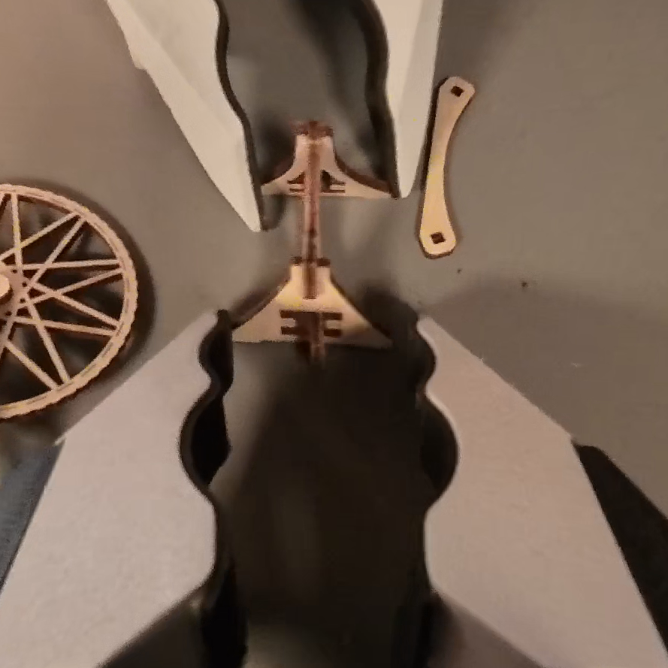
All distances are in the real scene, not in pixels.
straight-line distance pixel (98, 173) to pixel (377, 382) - 9.7 centimetres.
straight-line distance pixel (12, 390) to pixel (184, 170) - 7.4 centimetres.
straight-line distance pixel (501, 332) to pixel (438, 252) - 2.6 centimetres.
